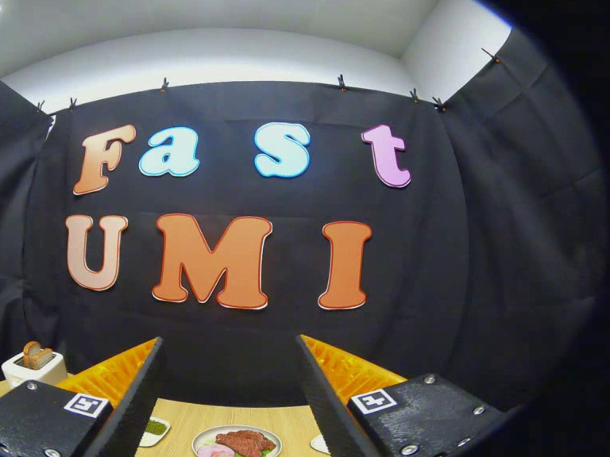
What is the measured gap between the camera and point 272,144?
0.854 metres

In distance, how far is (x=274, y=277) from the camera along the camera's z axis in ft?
2.516

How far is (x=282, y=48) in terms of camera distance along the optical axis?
40.21 inches

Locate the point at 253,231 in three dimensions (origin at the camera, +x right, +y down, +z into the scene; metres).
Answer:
(-0.154, 0.010, 0.778)

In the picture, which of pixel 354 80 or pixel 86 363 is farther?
pixel 354 80

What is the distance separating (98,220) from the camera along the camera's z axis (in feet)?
2.344

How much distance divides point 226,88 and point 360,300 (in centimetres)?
103.5

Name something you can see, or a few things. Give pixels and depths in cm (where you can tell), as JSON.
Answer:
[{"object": "round plate", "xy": [235, 447]}, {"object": "white toaster", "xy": [34, 366], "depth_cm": 25.9}]

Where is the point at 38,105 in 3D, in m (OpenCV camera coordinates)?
(-1.454, -0.896, 0.725)

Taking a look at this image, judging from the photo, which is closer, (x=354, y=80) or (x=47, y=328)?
(x=47, y=328)

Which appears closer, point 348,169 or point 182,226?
point 182,226

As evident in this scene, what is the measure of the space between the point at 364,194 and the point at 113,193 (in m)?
0.884

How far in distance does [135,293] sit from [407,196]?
3.318ft

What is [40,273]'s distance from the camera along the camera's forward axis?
60.6 cm

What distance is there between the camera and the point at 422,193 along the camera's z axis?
35.40 inches

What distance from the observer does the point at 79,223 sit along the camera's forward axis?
2.277 ft

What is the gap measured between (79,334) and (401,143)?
1.519 metres

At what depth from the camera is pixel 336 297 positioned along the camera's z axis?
0.785 m
